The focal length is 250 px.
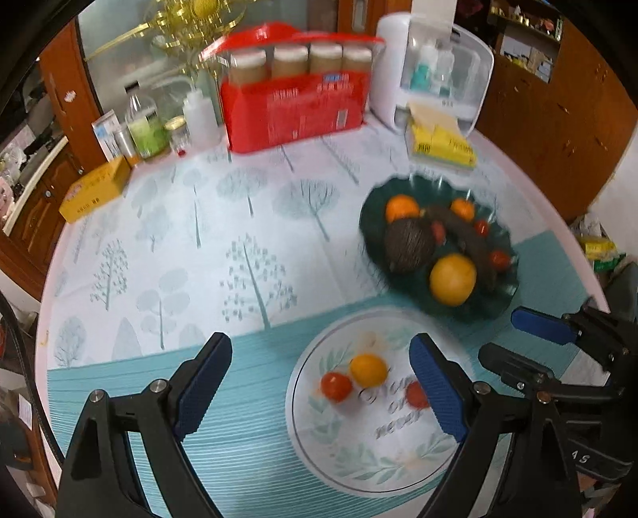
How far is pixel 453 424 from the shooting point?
61mm

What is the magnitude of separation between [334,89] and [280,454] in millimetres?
518

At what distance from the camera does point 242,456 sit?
0.571 feet

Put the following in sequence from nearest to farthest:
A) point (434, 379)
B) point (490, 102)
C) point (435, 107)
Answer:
point (434, 379)
point (435, 107)
point (490, 102)

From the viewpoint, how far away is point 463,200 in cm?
30.5

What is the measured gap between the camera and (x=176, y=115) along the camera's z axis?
0.382m

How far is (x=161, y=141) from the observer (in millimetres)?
389

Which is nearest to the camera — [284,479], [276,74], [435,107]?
[284,479]

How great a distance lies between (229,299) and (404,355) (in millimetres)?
196

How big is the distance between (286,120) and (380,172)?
186 mm

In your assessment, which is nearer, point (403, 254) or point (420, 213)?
point (403, 254)

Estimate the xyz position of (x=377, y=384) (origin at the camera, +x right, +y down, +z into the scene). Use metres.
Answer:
(0.055, 0.104, 0.201)

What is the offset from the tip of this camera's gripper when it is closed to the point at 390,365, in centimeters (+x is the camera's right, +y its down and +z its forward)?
(7.3, 6.2, 9.5)

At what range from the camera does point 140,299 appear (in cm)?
25.3

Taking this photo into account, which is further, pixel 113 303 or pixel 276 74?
pixel 276 74

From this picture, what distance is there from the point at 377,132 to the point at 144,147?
0.501 meters

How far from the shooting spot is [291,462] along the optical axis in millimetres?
175

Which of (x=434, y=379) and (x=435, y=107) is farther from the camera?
(x=435, y=107)

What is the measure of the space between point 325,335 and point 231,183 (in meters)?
0.279

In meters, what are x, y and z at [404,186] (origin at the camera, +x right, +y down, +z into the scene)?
(0.129, -0.124, 0.334)

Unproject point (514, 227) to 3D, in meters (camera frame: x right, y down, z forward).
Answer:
(0.358, -0.077, 0.334)

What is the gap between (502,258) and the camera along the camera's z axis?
25.7 centimetres

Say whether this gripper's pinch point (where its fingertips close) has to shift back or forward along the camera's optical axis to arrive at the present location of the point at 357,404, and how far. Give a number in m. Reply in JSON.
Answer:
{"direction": "forward", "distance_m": 0.075}

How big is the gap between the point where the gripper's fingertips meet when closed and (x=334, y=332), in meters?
0.118

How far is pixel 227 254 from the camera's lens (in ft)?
0.951

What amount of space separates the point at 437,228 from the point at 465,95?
40.8cm

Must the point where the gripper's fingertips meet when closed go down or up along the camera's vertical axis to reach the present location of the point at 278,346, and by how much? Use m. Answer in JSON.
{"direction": "down", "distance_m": 0.042}
